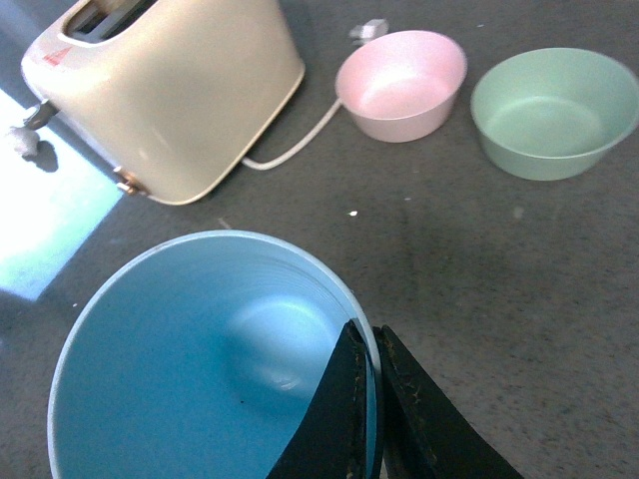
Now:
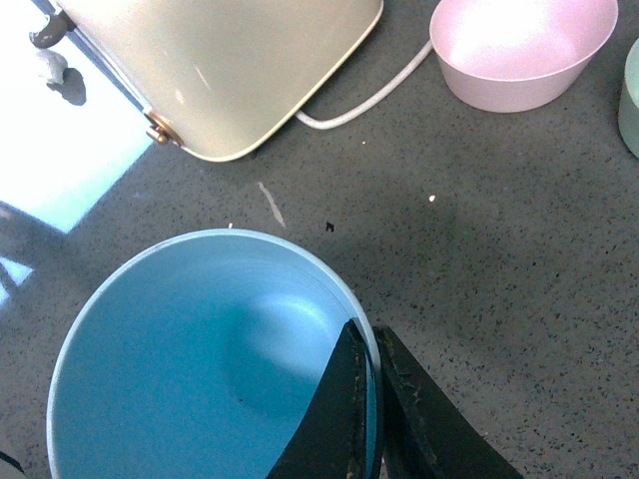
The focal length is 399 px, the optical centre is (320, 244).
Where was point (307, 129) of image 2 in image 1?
[251, 171]
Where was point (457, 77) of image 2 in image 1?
[363, 120]
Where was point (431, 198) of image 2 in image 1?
[353, 213]
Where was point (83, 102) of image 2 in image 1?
[55, 169]
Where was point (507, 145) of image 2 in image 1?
[406, 166]
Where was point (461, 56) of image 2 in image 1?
[364, 105]
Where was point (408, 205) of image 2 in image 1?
[336, 220]
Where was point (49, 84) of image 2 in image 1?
[24, 156]
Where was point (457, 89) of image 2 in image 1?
[365, 129]
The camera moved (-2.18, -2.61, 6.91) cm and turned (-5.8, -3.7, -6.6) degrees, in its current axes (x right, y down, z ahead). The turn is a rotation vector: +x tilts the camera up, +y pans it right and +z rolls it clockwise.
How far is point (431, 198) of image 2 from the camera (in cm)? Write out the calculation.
In image 1: (353, 213)
Lens distortion: small
With the camera's turn undone = (353, 213) rotated by (5.8, 3.7, 6.6) degrees = (385, 177)
Shift in x = 385 - 431 = -46 px
Pixels from centre = 385 - 320 = 65 px
Depth = (focal length · move right - pixels from centre · move ahead) / shift = (399 · (-2.18) - 65 · 6.91) / (-46) = (-869.82 - 449.15) / (-46) = -1318.97 / (-46) = 28.7 cm
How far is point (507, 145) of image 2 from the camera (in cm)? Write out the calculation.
In image 1: (406, 166)
Lens distortion: small
With the camera's turn undone = (406, 166) rotated by (5.8, 3.7, 6.6) degrees = (447, 134)
Shift in x = 447 - 507 = -60 px
Pixels from centre = 447 - 320 = 127 px
Depth = (focal length · move right - pixels from centre · move ahead) / shift = (399 · (-2.18) - 127 · 6.91) / (-60) = (-869.82 - 877.57) / (-60) = -1747.39 / (-60) = 29.1 cm
